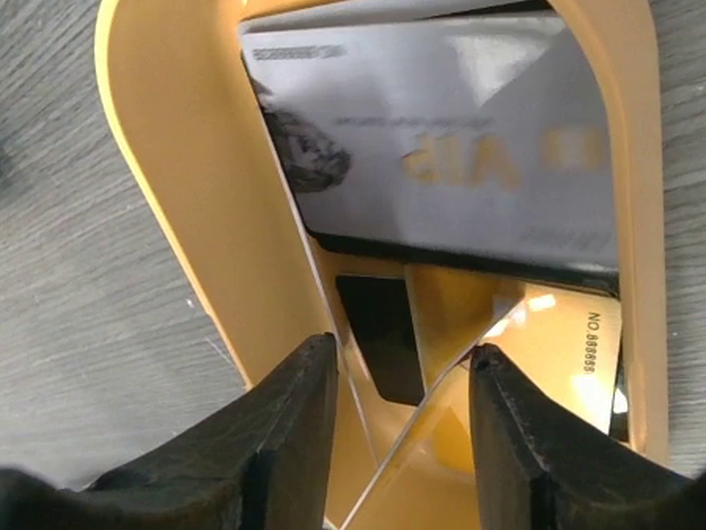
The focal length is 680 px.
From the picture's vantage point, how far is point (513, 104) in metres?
0.13

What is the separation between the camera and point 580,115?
12.8cm

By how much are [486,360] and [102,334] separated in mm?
219

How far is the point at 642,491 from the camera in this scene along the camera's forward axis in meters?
0.07

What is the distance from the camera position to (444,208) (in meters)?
0.16

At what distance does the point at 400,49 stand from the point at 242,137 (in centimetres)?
4.9

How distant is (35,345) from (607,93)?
0.32 metres

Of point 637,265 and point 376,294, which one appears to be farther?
point 376,294

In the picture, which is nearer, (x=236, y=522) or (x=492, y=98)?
(x=236, y=522)

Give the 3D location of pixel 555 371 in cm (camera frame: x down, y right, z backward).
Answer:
(2.8, 5.4, -17.6)

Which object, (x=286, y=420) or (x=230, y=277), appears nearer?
(x=286, y=420)

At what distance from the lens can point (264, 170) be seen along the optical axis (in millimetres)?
177

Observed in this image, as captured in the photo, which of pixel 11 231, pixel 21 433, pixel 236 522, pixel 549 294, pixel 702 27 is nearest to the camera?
pixel 236 522

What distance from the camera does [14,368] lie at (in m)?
0.37

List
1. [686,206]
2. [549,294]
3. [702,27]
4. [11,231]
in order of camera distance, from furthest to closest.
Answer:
1. [11,231]
2. [549,294]
3. [686,206]
4. [702,27]

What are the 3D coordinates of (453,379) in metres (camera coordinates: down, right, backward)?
(0.034, 0.030, -0.199)

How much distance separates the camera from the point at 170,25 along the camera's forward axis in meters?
0.14

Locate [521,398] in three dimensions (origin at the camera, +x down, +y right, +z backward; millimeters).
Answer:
(20, 26, -102)

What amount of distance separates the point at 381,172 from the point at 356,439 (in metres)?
0.10

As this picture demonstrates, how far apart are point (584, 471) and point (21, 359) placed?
0.34m

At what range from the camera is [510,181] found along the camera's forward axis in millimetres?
144

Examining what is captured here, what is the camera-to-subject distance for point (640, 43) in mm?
105
